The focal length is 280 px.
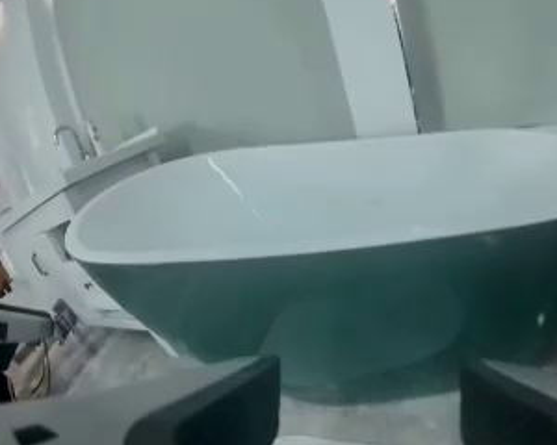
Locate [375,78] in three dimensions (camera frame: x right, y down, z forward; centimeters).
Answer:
(29.0, -46.9, 80.5)

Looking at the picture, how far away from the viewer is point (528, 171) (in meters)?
0.520

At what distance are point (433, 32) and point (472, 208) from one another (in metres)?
0.662

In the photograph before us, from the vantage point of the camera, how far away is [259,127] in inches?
47.14

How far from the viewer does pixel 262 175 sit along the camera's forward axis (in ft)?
3.374

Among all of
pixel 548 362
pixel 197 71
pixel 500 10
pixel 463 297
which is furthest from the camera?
pixel 197 71

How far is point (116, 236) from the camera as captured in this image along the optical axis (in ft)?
2.421

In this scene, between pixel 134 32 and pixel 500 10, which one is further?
pixel 134 32

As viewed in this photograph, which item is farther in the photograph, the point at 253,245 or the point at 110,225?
the point at 110,225

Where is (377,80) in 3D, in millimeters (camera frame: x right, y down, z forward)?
(297, -464, 805)

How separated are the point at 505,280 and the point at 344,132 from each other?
880 mm

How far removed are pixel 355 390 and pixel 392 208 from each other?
1.866 ft

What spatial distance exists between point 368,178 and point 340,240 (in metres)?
0.596

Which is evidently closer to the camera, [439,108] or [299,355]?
[299,355]

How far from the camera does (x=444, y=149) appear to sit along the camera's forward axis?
28.48 inches

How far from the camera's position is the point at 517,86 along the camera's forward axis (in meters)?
0.725

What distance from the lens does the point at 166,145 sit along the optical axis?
1438 millimetres

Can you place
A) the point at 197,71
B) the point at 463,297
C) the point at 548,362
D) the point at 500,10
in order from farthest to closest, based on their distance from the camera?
the point at 197,71
the point at 500,10
the point at 548,362
the point at 463,297

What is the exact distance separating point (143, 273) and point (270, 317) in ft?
0.713

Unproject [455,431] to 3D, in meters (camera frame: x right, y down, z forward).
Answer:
(0.375, 0.498, 0.469)

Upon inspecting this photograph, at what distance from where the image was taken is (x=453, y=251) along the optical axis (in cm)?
29.6

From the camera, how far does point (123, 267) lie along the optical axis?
1.539 ft

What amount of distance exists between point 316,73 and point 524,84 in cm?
80.2
